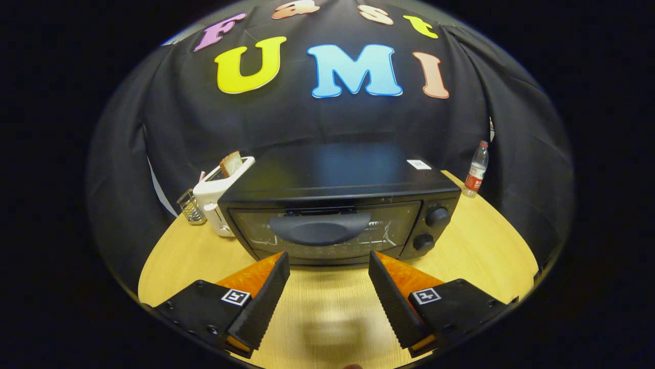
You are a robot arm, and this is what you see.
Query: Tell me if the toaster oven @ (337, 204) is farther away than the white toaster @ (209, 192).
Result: no
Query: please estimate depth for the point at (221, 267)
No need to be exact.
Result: around 26 cm
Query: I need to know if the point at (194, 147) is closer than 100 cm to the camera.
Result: yes
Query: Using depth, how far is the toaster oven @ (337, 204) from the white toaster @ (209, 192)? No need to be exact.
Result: around 26 cm
